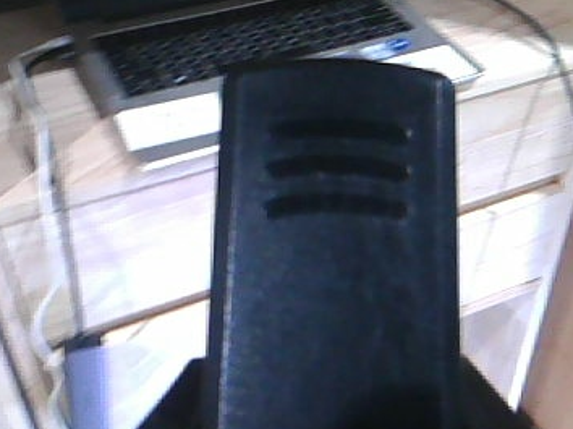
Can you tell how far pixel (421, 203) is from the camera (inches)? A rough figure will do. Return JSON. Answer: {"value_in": 4}
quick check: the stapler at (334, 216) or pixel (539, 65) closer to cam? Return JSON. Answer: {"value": "stapler at (334, 216)"}
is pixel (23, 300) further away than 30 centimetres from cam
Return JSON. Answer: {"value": true}
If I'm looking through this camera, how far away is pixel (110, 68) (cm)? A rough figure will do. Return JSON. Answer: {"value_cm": 69}
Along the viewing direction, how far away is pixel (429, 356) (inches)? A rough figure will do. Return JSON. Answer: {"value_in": 4}
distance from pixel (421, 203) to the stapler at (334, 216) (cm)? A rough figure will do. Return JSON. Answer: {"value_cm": 1}
